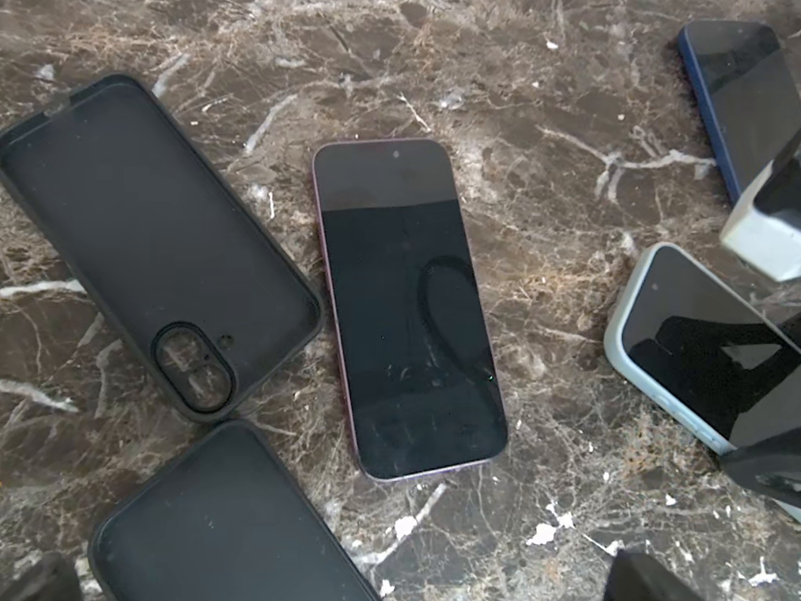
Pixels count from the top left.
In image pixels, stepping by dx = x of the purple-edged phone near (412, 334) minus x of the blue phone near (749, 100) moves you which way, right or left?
left
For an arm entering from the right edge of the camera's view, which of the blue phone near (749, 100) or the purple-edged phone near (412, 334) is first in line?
the blue phone
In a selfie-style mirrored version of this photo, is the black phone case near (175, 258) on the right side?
yes
